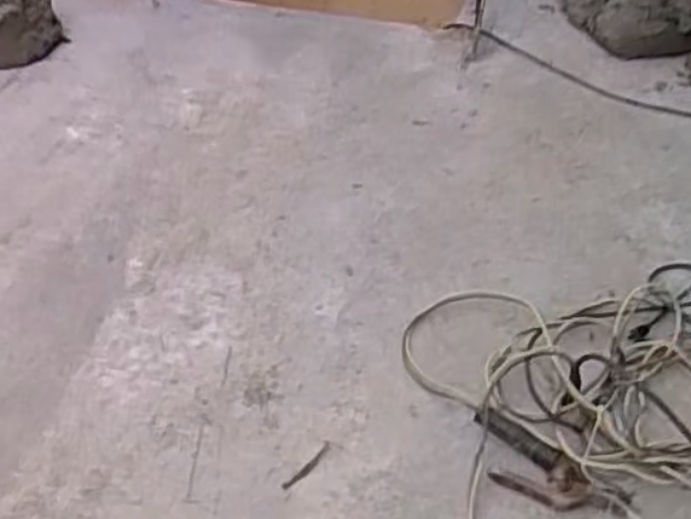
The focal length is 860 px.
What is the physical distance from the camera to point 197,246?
62.76 inches

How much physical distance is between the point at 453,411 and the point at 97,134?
3.469 feet

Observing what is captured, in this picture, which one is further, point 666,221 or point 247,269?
point 666,221

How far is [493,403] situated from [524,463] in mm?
103

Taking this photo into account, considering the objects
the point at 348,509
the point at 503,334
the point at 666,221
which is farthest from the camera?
the point at 666,221

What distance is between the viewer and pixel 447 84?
207.5cm

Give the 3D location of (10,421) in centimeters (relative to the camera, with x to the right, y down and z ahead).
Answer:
(-49.4, 24.0, 126.5)

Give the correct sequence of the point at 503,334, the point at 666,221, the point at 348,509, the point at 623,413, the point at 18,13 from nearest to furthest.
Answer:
1. the point at 348,509
2. the point at 623,413
3. the point at 503,334
4. the point at 666,221
5. the point at 18,13

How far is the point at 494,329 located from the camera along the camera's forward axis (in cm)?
142.3

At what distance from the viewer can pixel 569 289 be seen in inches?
59.45

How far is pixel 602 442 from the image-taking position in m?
1.190

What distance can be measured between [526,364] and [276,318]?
413mm

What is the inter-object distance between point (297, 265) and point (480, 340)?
35.6 centimetres

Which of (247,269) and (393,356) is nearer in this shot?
(393,356)

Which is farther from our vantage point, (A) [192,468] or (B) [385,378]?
(B) [385,378]

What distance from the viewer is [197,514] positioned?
1133 millimetres

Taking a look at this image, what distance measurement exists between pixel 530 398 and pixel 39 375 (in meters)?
0.749

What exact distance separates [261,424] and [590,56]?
1.486 m

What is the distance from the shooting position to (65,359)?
1.351 meters

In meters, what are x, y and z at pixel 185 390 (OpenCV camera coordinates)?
(-0.242, 0.199, 1.301)

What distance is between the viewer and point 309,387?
1314 millimetres

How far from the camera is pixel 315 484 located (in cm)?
117.9

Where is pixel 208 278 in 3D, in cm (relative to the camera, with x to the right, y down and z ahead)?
(-23.7, 3.5, 149.3)
